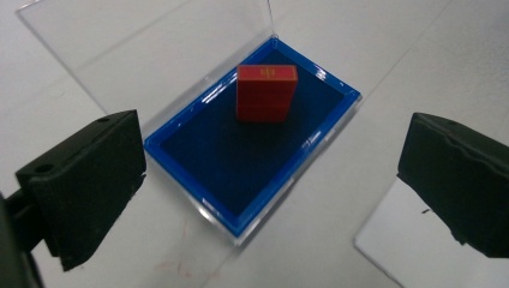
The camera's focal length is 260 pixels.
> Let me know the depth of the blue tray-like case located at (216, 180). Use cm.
15.4 cm
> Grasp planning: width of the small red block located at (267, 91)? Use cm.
3.1 cm
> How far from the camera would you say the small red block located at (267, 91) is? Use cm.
14.4 cm
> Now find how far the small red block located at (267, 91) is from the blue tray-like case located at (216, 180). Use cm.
5.9 cm
